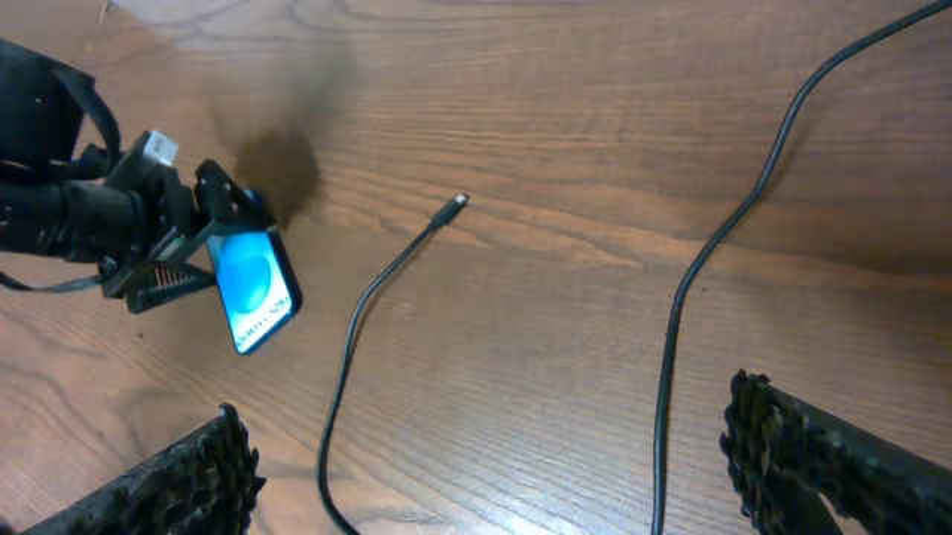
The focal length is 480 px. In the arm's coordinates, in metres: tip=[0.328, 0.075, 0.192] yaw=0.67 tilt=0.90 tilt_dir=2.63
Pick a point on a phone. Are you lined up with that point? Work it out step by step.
Phone: at (259, 289)
Going straight down, the gripper lands at: (629, 452)
Offset right in the picture ~ -0.297 m
Offset up in the picture ~ 0.133 m
Picture right, in the arm's axes = (cos(yaw), sin(yaw)) = (cos(0.67), sin(0.67)) = (0.784, 0.621)
Picture up, in the arm's axes = (-sin(yaw), cos(yaw)) = (-0.621, 0.784)
Move = offset right * picture right + offset up * picture up = -0.297 * (0.784, 0.621) + 0.133 * (-0.621, 0.784) = (-0.315, -0.080) m
Target = tip + move = (0.328, 0.075) + (-0.315, -0.080) = (0.013, -0.005) m
Length of the move = sqrt((-0.315)**2 + (-0.080)**2) = 0.325 m
Lined up (within 0.02 m)? 0.325 >= 0.02, so no
